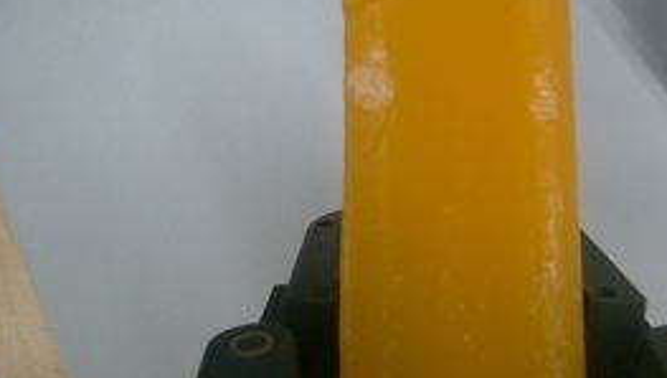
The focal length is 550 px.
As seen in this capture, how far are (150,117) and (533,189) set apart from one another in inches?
7.11

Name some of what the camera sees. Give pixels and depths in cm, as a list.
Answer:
- orange block [462, 173]: 6.9 cm

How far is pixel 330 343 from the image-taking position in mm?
79

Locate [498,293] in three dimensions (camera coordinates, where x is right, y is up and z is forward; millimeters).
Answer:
(21, -13, 66)

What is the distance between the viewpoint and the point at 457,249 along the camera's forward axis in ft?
0.223

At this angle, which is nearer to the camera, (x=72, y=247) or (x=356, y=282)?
(x=356, y=282)

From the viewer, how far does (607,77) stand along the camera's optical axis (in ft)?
0.688

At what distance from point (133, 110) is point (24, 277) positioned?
2.86 inches

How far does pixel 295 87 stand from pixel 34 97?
10.0cm

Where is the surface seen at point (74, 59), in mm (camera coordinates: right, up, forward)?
(-99, 50, 229)

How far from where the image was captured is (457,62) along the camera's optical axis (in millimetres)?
72

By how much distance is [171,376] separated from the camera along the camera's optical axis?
0.193 metres

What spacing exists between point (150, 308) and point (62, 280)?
0.034 metres

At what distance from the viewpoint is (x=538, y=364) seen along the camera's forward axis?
6.4 centimetres

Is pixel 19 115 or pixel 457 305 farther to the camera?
pixel 19 115

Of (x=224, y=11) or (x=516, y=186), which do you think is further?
(x=224, y=11)

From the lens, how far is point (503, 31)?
71mm

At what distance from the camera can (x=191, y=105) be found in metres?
0.220
